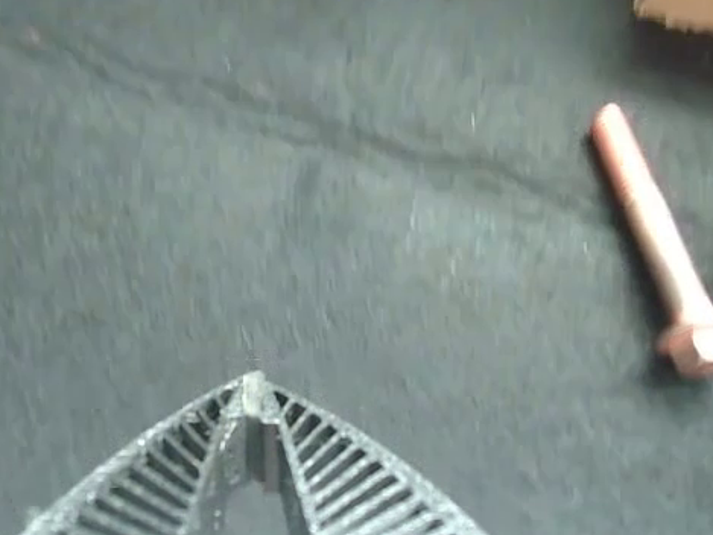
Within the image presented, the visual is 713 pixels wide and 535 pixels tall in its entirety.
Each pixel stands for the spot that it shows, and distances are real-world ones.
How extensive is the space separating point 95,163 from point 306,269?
66 mm

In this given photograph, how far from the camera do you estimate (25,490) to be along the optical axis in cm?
14.9

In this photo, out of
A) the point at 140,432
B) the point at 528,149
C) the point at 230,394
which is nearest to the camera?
the point at 230,394

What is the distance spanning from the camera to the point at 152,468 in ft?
0.32

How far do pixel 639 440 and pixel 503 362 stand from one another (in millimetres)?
34

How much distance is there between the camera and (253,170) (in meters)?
0.18

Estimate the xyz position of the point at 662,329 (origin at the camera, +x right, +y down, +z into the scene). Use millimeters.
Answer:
(73, 15, 167)

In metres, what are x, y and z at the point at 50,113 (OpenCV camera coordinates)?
(-0.086, -0.043, 0.191)

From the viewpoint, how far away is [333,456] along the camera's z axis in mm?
107

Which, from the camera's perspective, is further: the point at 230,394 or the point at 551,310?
the point at 551,310

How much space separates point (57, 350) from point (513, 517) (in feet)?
0.37

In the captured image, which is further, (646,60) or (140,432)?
(646,60)

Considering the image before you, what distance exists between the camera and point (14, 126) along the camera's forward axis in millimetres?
189

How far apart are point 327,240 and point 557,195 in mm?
61

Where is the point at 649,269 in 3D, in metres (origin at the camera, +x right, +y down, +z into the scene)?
(0.071, 0.001, 0.169)

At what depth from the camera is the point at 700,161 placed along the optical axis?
0.19 m

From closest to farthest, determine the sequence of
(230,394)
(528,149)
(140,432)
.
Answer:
(230,394), (140,432), (528,149)

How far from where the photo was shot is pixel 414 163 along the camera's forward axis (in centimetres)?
18.6

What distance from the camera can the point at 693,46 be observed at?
0.20m

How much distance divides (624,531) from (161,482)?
0.10 meters

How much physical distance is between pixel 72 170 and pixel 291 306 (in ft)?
0.23

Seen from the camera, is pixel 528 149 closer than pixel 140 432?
No

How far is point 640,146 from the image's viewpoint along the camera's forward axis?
0.622 ft
